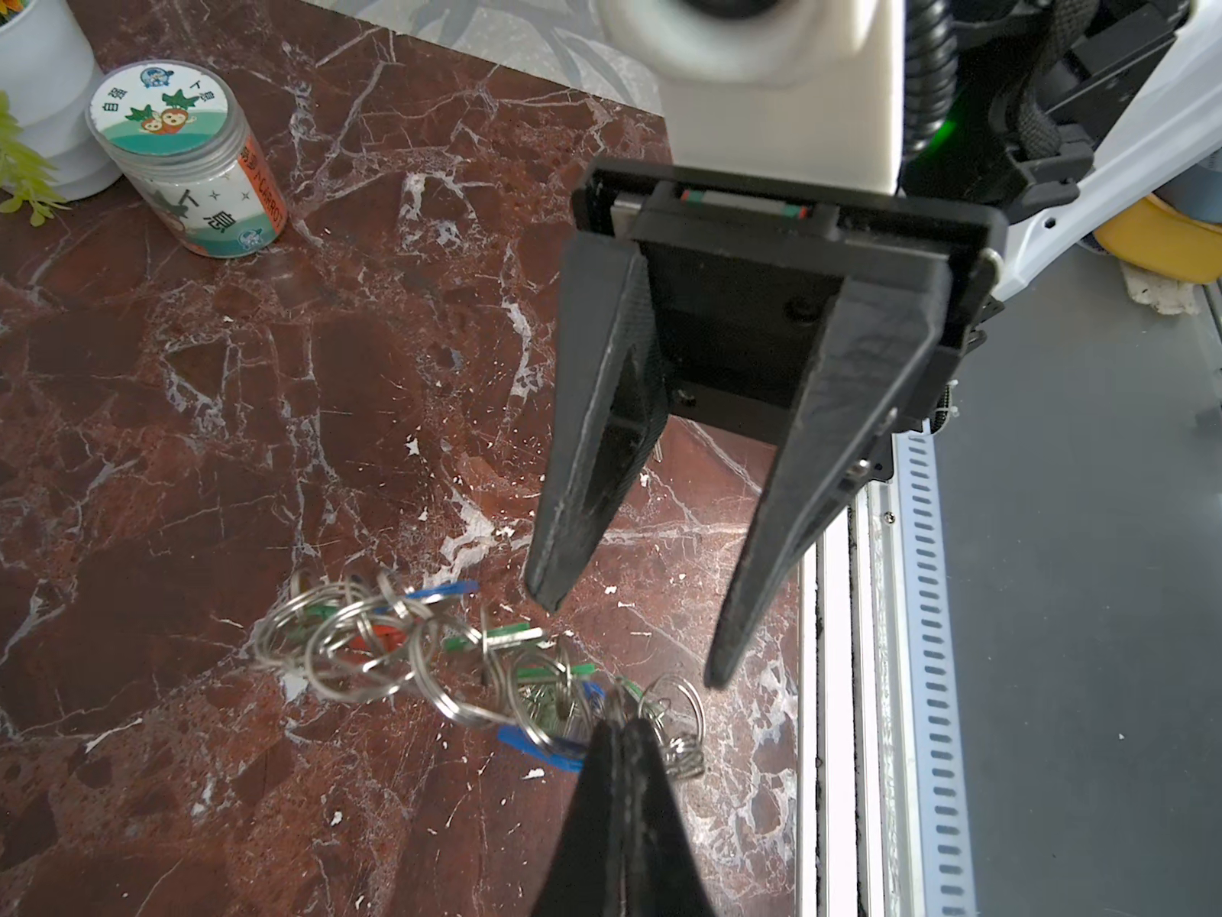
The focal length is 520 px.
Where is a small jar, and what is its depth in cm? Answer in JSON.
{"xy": [166, 119], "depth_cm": 33.2}
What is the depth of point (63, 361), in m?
0.35
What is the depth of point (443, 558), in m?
0.36
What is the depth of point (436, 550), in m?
0.36
